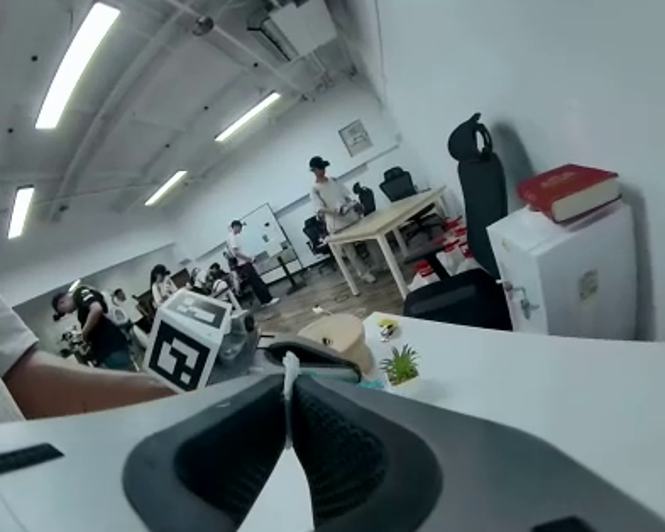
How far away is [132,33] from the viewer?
1.446 meters

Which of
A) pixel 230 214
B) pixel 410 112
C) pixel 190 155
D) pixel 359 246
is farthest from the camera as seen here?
pixel 230 214

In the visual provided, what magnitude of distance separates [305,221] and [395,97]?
3.082 m

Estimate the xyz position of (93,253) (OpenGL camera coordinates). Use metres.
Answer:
(-4.821, 0.192, -3.877)

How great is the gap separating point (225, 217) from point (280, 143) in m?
2.085

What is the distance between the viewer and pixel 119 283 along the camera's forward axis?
437.2 cm

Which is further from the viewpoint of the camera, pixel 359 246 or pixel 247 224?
pixel 247 224

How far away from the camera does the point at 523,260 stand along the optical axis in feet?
1.766

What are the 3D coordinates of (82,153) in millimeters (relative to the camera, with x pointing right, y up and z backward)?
(-3488, 1578, -2377)

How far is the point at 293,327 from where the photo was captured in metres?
3.160

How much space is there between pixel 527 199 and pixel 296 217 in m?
4.898

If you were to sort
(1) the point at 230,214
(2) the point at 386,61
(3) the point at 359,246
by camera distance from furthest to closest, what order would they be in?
(1) the point at 230,214
(3) the point at 359,246
(2) the point at 386,61

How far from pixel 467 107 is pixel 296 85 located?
11.807 ft

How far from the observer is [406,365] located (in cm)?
42.1

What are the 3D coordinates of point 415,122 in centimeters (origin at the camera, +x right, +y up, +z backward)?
(91.5, 148.6, -246.6)

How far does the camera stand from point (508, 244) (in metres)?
0.607

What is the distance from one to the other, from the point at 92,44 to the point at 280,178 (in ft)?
13.622

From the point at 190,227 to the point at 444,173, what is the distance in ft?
18.441

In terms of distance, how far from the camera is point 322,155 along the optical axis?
4738 mm

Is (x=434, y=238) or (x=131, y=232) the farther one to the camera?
(x=131, y=232)

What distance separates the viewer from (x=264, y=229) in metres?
5.306

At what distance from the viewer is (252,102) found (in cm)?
388.0

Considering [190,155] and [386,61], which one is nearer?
[386,61]
